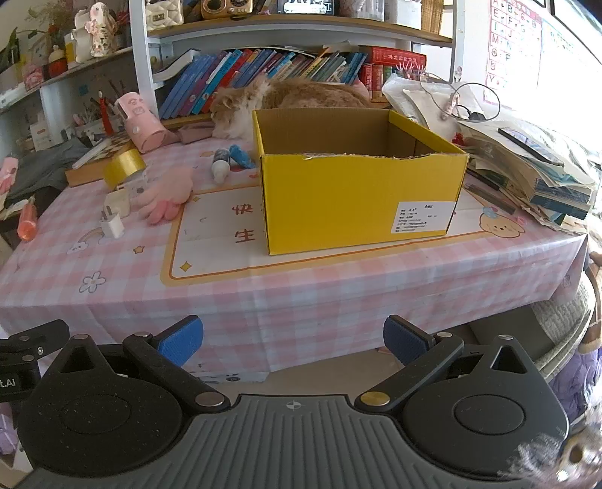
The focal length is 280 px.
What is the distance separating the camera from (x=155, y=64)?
680mm

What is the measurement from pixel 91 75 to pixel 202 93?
1.814 feet

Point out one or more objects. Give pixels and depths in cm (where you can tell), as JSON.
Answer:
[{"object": "tipped pink cup", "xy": [141, 122], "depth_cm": 56.3}, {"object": "gold tape roll", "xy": [124, 167], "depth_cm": 41.1}, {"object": "pink checked table", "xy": [263, 293], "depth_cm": 28.2}, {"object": "orange-and-white cat", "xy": [271, 102], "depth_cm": 60.7}, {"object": "orange tube", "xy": [27, 218]}, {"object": "open yellow cardboard box", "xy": [358, 188], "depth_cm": 27.4}]

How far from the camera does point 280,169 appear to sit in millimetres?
248

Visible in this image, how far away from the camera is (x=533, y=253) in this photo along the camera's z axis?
33.2 cm

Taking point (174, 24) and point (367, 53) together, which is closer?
point (174, 24)

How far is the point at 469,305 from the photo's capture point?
0.375 metres

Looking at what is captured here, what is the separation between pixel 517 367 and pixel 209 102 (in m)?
0.886

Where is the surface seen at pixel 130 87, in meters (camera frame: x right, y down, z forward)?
(-0.576, -0.586, 0.762)

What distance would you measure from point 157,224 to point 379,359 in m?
0.950

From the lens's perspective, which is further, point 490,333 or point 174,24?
point 490,333

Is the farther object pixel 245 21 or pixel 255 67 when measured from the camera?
pixel 255 67

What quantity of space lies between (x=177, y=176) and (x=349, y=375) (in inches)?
34.71

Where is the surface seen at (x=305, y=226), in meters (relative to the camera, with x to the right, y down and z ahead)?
(0.015, -0.025, 0.295)

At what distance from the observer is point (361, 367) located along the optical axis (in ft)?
3.213

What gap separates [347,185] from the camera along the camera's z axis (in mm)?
269

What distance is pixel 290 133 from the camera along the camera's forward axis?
0.431 metres

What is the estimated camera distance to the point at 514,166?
0.390 meters
